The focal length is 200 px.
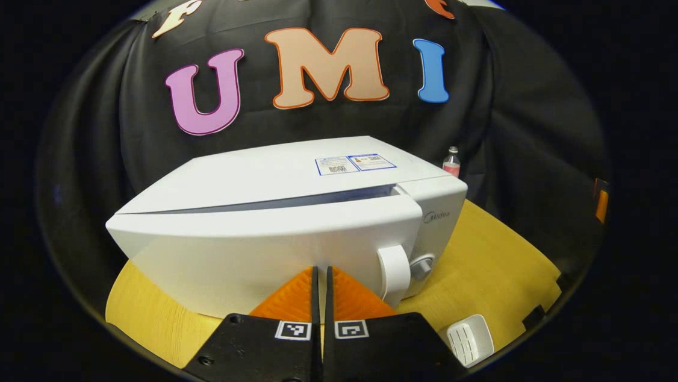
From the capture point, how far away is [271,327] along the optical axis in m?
0.060

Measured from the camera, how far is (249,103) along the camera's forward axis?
439 mm

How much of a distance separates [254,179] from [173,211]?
0.295 feet

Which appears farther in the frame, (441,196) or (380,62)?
(380,62)

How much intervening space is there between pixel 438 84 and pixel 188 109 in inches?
32.53

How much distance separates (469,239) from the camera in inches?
14.86

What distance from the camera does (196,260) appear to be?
114 mm

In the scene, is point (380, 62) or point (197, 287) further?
point (380, 62)

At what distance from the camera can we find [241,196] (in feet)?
0.475

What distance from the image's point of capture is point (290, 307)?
0.273ft

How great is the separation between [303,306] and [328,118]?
0.520m

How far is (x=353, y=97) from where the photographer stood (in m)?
0.488

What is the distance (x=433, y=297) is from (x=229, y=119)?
677 millimetres

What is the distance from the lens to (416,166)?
0.194 m

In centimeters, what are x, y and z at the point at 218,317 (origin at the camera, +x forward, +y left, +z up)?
(17.3, 16.2, -20.5)

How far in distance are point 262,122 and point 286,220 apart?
46.3cm

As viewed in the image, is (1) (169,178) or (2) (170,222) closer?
(2) (170,222)

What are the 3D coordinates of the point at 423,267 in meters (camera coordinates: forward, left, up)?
(0.178, -0.093, -0.093)

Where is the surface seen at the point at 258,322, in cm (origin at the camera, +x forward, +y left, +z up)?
(6.2, 3.5, -6.8)

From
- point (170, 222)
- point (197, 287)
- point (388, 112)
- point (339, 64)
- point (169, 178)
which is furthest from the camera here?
point (388, 112)

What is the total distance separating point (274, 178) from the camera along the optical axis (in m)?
0.176

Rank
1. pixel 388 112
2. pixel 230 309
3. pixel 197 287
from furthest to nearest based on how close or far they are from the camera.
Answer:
1. pixel 388 112
2. pixel 230 309
3. pixel 197 287

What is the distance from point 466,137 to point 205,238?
840 mm
